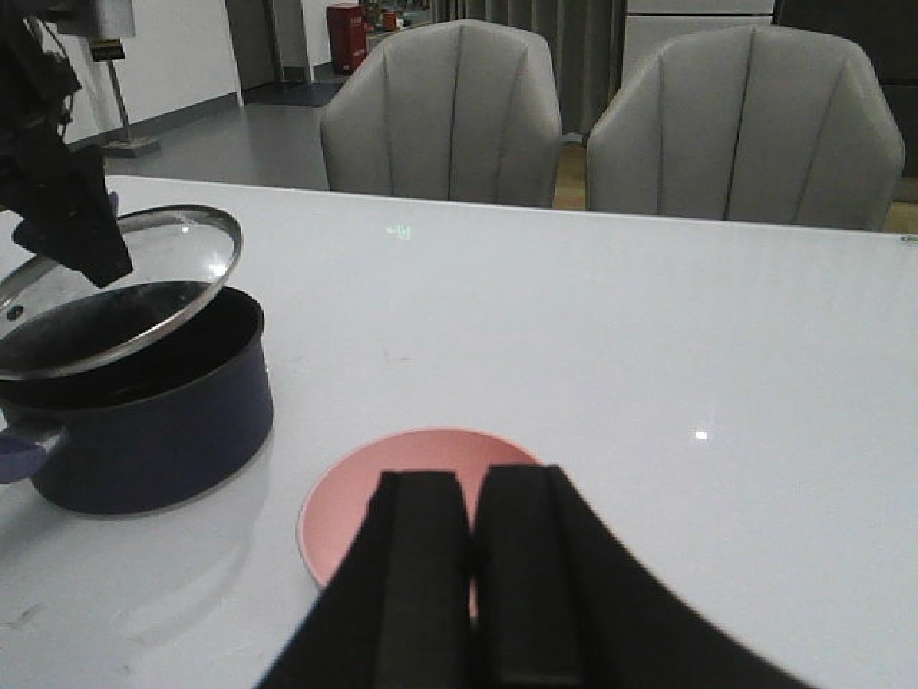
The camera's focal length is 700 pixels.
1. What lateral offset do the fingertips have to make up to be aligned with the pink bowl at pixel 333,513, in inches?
Just about 2.7 inches to the left.
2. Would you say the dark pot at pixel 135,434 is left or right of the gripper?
Left!
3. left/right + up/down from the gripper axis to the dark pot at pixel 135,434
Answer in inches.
Shift 7.4 inches to the left and 5.1 inches down.
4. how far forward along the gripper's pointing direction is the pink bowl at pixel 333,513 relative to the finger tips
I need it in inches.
That'd be 8.5 inches.
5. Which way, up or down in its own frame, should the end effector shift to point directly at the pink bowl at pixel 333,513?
The gripper should go down.
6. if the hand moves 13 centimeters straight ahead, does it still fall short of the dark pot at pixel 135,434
Yes.
